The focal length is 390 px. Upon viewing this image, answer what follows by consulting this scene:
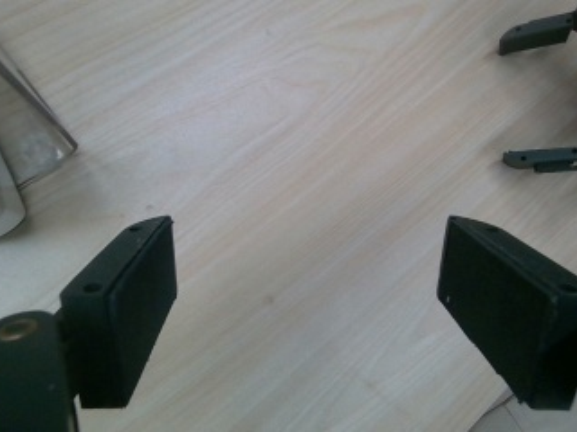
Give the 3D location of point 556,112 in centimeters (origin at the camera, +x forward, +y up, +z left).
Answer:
(29.9, 7.7, -19.9)

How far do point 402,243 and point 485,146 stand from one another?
0.095 m

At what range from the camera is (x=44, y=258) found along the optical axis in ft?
0.638

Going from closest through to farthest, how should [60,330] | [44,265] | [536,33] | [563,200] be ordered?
[60,330], [44,265], [536,33], [563,200]

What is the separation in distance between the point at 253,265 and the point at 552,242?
0.720ft

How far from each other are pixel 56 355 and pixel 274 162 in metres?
0.187

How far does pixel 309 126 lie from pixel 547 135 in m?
0.185

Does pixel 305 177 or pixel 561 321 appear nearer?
pixel 561 321

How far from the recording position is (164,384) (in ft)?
0.678

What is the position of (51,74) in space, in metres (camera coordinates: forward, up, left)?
(0.201, 0.076, 0.127)

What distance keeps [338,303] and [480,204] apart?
123 millimetres

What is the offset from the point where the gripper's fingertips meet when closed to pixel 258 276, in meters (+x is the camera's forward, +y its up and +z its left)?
(0.112, -0.027, 0.021)

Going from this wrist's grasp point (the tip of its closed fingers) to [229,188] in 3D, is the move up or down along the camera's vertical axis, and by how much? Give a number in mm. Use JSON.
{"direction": "up", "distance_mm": 24}

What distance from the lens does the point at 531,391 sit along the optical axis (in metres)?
0.072

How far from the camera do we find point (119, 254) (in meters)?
0.077

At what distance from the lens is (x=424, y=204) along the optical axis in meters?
0.261

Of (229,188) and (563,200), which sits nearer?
(229,188)

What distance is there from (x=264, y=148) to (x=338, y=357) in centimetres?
13.3

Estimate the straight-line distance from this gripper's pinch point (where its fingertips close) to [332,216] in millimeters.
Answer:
130

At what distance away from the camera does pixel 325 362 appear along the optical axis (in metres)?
0.233

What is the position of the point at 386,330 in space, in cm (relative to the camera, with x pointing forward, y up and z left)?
(24.6, -7.1, -6.1)

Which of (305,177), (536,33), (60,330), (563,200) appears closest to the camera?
(60,330)

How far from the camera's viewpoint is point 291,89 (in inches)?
9.45

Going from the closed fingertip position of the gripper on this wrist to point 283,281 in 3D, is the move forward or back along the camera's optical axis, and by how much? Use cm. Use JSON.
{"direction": "forward", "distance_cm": 11.6}

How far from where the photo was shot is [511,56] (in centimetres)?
29.0

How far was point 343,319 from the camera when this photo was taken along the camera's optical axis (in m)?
0.239

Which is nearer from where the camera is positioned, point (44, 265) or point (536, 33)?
point (44, 265)
